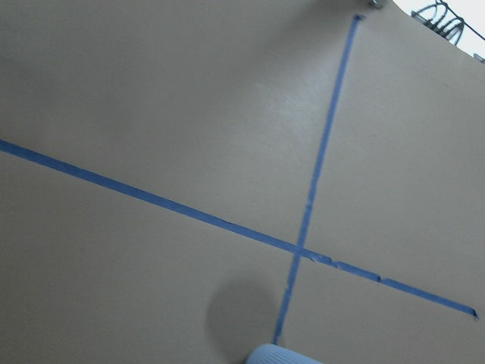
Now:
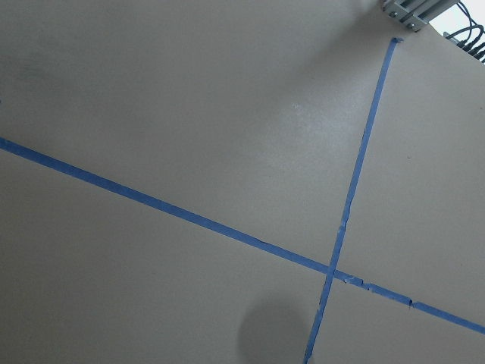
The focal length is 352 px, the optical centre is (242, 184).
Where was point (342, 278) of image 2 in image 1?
[310, 257]
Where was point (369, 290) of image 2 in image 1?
[337, 267]
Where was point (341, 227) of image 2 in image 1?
[307, 207]
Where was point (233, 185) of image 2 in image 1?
[196, 167]
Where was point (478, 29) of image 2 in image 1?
[443, 7]
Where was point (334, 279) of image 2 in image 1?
[302, 258]
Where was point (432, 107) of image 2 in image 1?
[397, 84]
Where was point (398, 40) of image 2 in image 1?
[361, 17]
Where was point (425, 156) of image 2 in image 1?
[391, 133]
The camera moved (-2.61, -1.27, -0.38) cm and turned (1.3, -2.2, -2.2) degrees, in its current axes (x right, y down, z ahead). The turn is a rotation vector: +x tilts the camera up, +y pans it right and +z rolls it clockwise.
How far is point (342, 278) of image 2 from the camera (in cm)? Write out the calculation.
Same point in image 1: (310, 257)
Lens distortion: small
Without the rotation = (310, 257) rotated by (-1.3, 2.2, 2.2) degrees = (321, 269)
Shift in x = 321 − 342 = -21 px
Pixels from centre = 321 − 242 = 79 px
Depth = (focal length × move right − pixels from centre × move ahead) / shift = (352 × (-2.61) − 79 × (-0.38)) / (-21) = (-918.72 − (-30.02)) / (-21) = -888.7 / (-21) = 42.3 cm
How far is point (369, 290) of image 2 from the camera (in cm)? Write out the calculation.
Same point in image 1: (337, 267)
Lens distortion: small
Without the rotation = (337, 267) rotated by (-1.3, 2.2, 2.2) degrees = (349, 280)
Shift in x = 349 − 369 = -20 px
Pixels from centre = 349 − 242 = 107 px
Depth = (focal length × move right − pixels from centre × move ahead) / shift = (352 × (-2.61) − 107 × (-0.38)) / (-20) = (-918.72 − (-40.66)) / (-20) = -878.06 / (-20) = 43.9 cm
